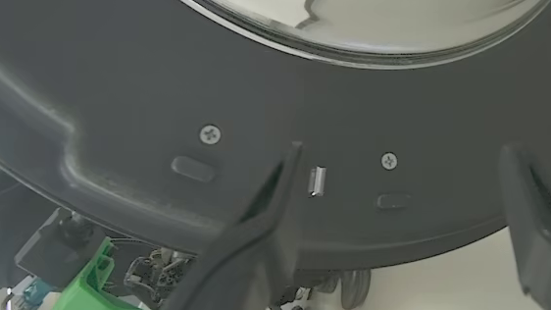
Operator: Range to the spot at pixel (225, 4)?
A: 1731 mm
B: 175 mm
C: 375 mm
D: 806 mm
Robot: B: 175 mm
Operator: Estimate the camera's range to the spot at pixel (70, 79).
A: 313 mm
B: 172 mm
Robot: B: 172 mm
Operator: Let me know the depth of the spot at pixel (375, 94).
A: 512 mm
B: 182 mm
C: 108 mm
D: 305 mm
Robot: B: 182 mm
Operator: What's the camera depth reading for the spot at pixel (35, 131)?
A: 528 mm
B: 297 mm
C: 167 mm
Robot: C: 167 mm
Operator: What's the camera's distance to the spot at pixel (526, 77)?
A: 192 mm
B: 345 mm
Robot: A: 192 mm
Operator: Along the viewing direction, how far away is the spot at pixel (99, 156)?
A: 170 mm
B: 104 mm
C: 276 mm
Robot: A: 170 mm
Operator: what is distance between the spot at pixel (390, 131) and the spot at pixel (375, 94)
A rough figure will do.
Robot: 16 mm
